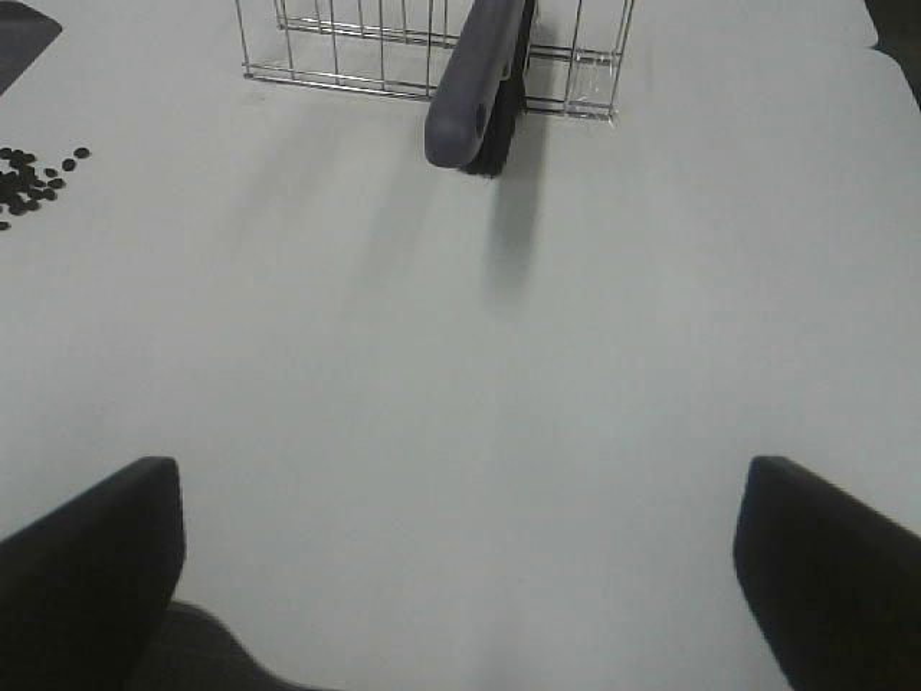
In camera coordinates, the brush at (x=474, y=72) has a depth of 0.365 meters.
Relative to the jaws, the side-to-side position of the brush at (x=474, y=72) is 0.013 meters right.
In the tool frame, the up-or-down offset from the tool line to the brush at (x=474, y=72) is 0.059 meters up.
